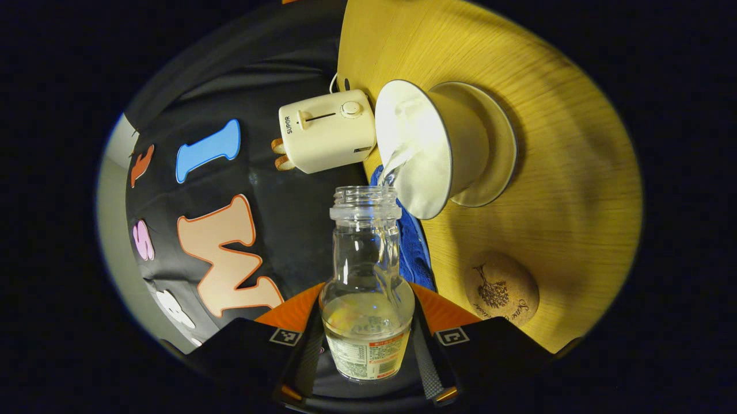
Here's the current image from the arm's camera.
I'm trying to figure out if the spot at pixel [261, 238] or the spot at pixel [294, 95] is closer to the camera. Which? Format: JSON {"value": "spot at pixel [294, 95]"}
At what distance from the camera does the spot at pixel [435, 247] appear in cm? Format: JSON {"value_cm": 20.9}
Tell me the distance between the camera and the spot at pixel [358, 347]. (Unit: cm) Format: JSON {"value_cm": 7.5}
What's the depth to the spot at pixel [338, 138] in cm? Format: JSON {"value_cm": 26.6}
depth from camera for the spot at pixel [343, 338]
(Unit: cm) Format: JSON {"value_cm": 7.8}
